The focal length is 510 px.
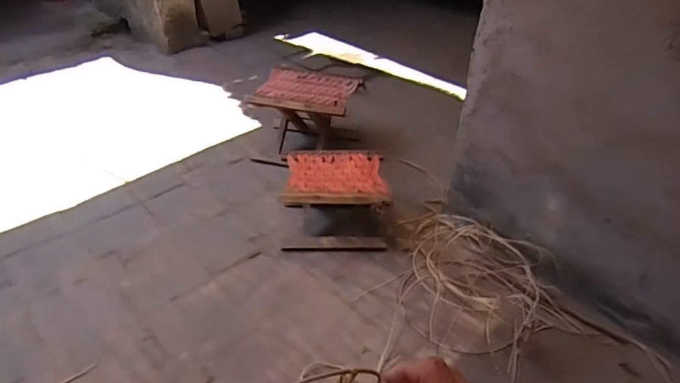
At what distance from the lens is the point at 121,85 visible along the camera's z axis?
235.2cm

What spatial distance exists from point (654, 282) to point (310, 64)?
1802mm

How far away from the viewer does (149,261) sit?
135.4cm

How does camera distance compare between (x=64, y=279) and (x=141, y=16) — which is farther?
(x=141, y=16)

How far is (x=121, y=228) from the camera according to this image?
57.01 inches

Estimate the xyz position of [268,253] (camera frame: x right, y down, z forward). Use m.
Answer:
(-0.201, 0.173, 1.413)

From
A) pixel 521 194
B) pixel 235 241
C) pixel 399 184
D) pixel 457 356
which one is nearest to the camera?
pixel 457 356

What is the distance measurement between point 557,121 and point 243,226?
2.857 feet

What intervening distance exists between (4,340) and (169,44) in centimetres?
182.6

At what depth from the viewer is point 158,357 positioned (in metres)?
1.133

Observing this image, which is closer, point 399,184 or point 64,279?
point 64,279

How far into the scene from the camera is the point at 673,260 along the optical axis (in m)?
1.121

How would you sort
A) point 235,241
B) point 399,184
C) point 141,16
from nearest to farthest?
point 235,241, point 399,184, point 141,16

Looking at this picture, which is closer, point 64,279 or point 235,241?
point 64,279

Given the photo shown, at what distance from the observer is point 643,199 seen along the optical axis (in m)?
1.115

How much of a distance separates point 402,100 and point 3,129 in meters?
1.663

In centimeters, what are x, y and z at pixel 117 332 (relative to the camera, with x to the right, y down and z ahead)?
(-51.2, 32.4, 112.9)

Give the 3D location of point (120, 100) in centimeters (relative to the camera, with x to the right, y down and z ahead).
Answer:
(-97.2, -40.1, 221.9)

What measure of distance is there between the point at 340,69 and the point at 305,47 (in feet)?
1.197

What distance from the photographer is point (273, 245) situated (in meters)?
1.425

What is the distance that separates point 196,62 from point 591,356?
7.065ft

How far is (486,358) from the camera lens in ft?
3.861

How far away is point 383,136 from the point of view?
5.983 ft
